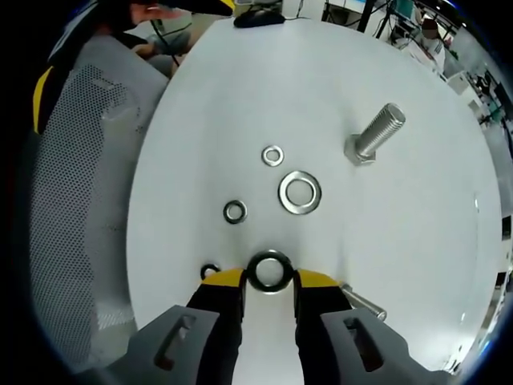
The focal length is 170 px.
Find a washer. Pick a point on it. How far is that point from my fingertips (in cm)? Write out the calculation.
Where the fingertips would meet: pixel (267, 273), depth ≈ 12.5 cm
Washer: pixel (296, 176), depth ≈ 13.6 cm
Forward = object depth - fingertip depth = 13.6 - 12.5 = 1.1 cm
Right of the fingertips ≈ 2.4 cm
Down from the fingertips ≈ -7.8 cm
Total distance = √(forward² + right² + down²) = √(1.1² + 2.4² + (-7.8)²) = 8.2 cm
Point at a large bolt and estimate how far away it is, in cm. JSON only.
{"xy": [361, 147], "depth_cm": 12.2}
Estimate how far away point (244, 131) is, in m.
0.148
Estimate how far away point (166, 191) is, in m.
0.137
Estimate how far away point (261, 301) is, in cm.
11.4
